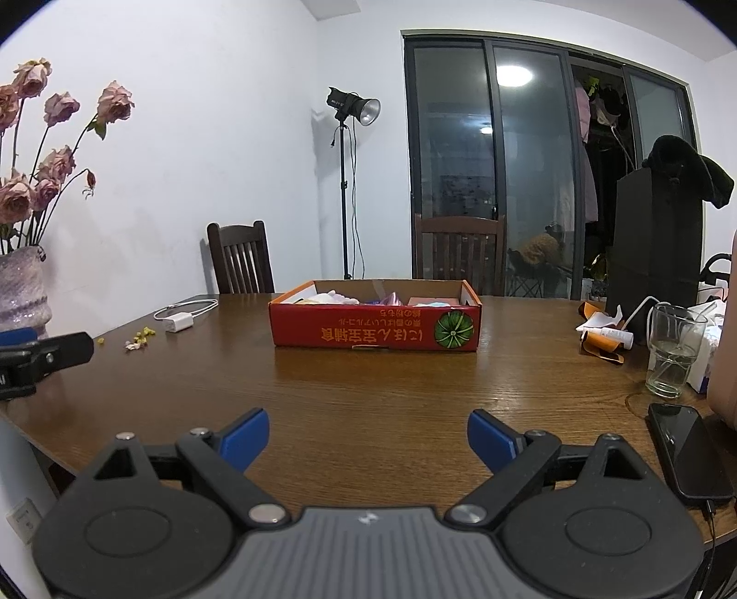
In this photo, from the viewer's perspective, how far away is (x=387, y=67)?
5.745ft

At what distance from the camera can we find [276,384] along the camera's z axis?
16.46 inches

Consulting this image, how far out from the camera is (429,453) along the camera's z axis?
280 mm

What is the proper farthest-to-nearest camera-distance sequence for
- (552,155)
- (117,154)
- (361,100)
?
(552,155), (361,100), (117,154)

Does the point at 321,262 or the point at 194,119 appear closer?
the point at 194,119

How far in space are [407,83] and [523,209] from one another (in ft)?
3.752

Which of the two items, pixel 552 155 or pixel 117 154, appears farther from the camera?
pixel 552 155

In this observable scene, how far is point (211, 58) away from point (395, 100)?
1307 mm

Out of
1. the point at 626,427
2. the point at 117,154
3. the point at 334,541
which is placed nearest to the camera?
the point at 334,541

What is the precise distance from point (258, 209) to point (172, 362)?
1.111m

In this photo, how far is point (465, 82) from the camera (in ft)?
5.873

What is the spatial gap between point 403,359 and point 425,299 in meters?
0.237

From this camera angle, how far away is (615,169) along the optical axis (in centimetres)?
224.7

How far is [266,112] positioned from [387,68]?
1003 mm

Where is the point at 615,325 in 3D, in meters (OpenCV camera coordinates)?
(0.451, -0.015, 0.513)

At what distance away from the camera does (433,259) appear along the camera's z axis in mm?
1452

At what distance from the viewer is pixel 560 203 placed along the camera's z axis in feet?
6.329

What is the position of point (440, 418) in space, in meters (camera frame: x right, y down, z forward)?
(0.071, 0.085, 0.332)

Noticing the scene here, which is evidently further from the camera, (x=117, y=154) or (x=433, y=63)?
(x=433, y=63)

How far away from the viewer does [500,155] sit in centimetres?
188.5

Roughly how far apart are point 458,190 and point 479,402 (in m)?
2.040

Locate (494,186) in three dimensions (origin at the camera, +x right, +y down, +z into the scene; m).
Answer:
(0.818, -0.967, 2.006)

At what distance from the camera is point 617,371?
1.294 ft
